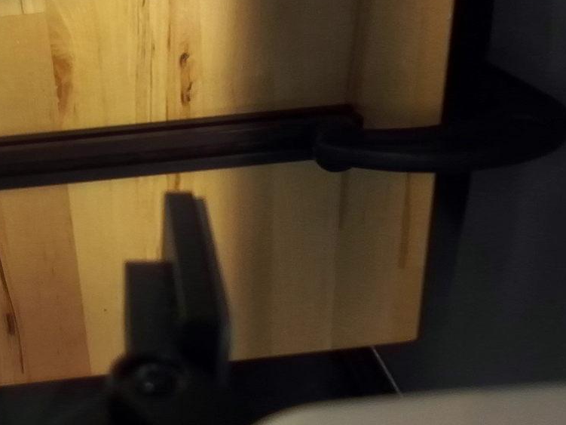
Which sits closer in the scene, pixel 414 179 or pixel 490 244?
pixel 414 179

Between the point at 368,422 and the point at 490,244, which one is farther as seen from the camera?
the point at 490,244

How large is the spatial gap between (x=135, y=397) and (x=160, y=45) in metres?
0.297

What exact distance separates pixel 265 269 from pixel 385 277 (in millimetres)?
69

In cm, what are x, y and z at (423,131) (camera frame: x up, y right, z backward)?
(3.6, 6.1, -38.6)

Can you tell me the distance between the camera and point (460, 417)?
3.19 inches

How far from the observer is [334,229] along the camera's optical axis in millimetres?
445

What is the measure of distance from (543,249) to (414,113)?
130 millimetres

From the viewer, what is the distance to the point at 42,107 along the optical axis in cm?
37.1

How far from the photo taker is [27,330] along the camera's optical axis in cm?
42.2

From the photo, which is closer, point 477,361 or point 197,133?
point 197,133

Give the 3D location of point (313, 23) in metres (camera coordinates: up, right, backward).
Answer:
(0.088, 0.013, -0.389)

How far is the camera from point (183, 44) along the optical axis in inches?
14.83

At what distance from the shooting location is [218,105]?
1.296 feet

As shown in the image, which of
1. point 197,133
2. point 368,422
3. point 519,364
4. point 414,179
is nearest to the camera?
point 368,422

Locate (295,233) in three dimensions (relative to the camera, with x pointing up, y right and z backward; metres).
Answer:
(-0.011, 0.005, -0.440)

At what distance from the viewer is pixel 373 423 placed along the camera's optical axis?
79 millimetres

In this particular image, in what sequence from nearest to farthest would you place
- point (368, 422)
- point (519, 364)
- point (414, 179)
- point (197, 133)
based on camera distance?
point (368, 422) < point (197, 133) < point (414, 179) < point (519, 364)

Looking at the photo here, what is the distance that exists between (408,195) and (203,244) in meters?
0.331

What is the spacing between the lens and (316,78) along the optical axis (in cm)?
40.2

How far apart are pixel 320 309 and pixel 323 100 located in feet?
0.411

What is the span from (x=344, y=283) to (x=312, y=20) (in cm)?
15.1

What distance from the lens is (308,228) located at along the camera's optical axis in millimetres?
441
